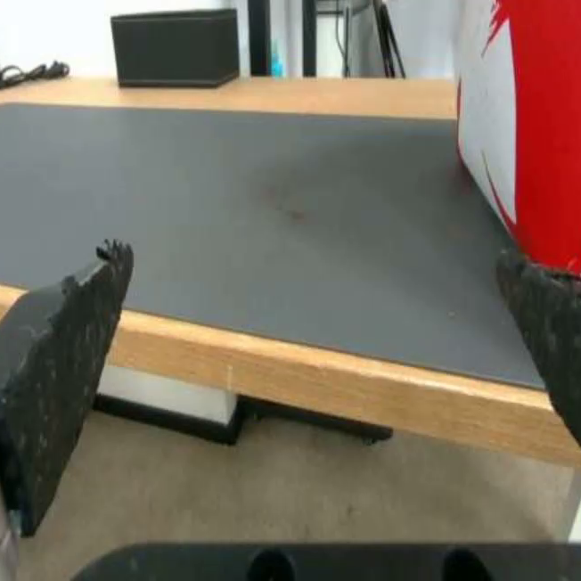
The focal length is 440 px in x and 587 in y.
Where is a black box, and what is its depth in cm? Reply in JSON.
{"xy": [187, 47], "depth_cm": 74.9}
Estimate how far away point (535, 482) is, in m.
1.12
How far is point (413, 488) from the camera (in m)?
1.12
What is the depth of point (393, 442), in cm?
122.3
